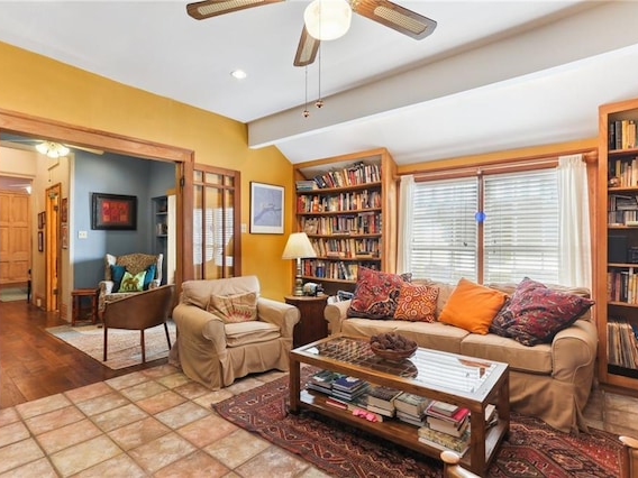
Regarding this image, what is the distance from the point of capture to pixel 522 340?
2.51 metres

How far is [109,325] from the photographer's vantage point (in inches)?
131

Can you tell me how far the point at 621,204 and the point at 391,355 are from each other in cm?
234

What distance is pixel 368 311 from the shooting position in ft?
10.7

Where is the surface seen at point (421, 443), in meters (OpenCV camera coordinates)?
(0.52, 1.05, 1.81)

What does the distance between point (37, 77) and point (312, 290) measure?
9.97ft

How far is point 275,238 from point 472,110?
2.65 metres

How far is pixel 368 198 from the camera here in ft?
13.8

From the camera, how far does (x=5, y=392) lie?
8.71 ft

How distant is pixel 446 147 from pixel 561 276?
1.63 meters

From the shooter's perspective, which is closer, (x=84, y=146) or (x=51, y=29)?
(x=51, y=29)

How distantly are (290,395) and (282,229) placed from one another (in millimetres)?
2610

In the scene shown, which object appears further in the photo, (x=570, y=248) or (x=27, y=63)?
(x=570, y=248)

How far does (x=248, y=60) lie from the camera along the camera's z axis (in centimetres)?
272

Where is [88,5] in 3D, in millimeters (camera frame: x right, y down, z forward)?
(-1402, -1420, 2084)

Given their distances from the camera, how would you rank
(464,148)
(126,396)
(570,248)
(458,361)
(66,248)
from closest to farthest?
(458,361) → (126,396) → (570,248) → (464,148) → (66,248)

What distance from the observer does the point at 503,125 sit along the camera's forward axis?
10.8ft

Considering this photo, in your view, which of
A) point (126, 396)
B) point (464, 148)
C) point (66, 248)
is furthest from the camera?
point (66, 248)

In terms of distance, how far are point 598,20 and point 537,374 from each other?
7.28 feet

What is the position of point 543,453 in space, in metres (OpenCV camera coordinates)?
(1.22, 1.18, 1.96)

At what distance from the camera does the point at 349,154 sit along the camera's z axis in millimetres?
4247

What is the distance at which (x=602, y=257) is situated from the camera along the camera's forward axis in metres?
2.81

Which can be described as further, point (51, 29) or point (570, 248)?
point (570, 248)
